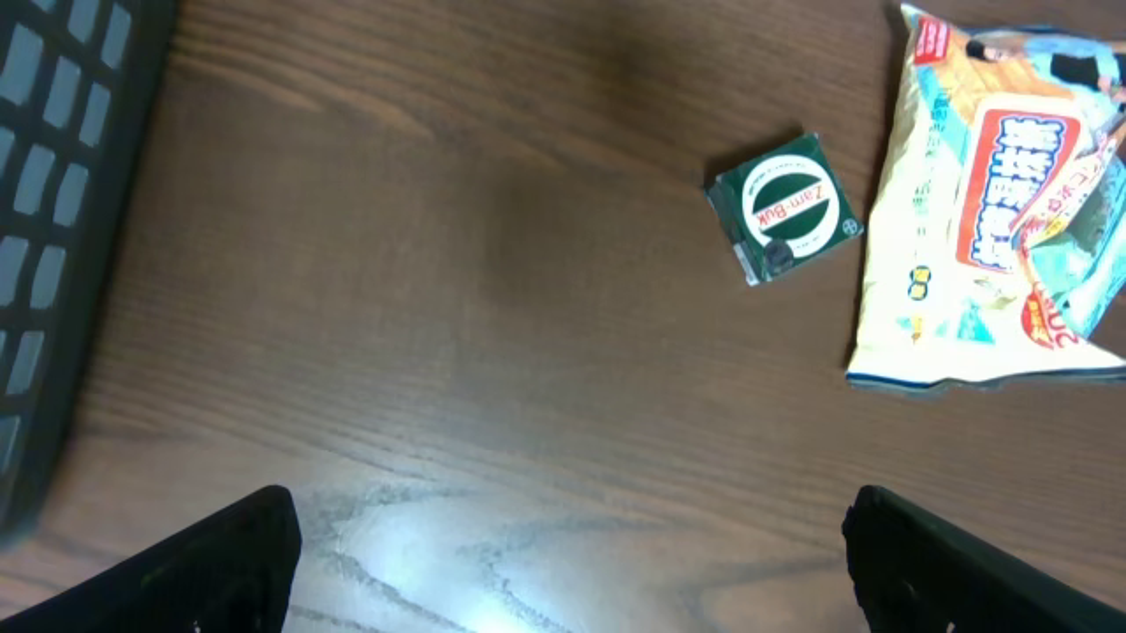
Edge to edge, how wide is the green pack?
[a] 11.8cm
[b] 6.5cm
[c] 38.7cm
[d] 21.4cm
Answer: b
